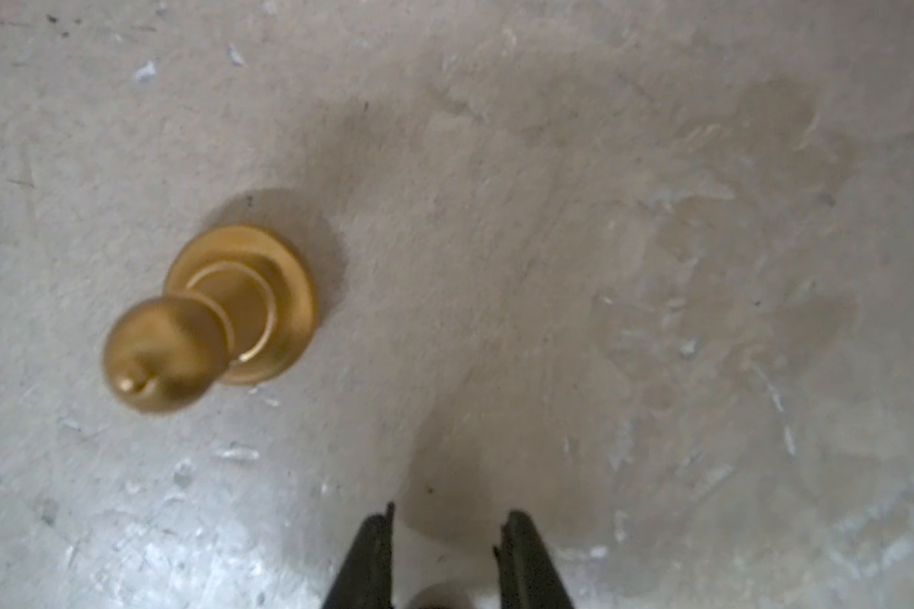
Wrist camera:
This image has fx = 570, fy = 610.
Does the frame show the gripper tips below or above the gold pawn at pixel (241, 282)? In the frame, the gripper tips are below the gold pawn at pixel (241, 282).
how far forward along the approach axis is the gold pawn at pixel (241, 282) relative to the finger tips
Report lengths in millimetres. Approx. 11mm.
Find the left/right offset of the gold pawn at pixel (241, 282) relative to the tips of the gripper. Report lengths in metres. Estimate: 0.031m left.
